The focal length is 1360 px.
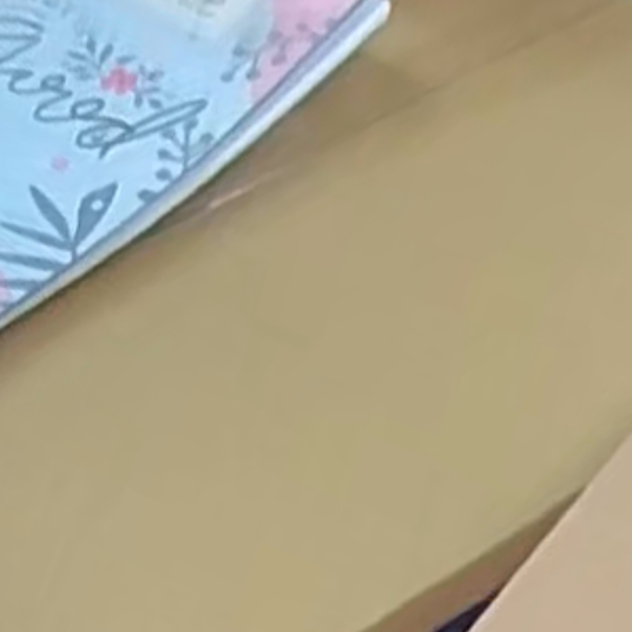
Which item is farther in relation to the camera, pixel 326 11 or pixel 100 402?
pixel 326 11

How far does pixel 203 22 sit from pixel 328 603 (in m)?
0.23

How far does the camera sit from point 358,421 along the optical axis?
45.7 centimetres

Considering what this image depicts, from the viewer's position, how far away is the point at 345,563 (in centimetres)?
42.8

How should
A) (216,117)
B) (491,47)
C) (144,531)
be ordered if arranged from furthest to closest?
(491,47)
(216,117)
(144,531)

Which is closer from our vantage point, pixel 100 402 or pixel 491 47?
pixel 100 402

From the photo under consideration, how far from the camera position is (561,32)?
56.8cm

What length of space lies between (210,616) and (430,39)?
0.26 m

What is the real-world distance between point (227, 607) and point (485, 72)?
24.7 centimetres

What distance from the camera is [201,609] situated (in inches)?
16.15

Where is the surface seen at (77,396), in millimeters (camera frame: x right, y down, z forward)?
(-79, 26, 447)

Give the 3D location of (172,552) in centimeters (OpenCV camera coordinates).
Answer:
(-4.5, 7.4, 41.9)

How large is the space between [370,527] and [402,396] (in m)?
0.05

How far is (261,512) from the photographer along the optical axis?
43.4 cm

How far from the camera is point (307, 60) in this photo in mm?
503

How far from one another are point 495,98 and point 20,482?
9.55 inches

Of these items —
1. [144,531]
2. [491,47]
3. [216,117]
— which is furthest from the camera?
[491,47]

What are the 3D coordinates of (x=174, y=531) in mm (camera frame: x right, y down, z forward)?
(-45, 68, 424)

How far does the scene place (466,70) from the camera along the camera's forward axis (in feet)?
1.80

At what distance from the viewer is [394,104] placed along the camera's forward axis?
20.97 inches

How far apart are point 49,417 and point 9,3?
186 millimetres

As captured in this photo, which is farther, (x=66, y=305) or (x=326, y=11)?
(x=326, y=11)

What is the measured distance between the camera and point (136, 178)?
476 millimetres
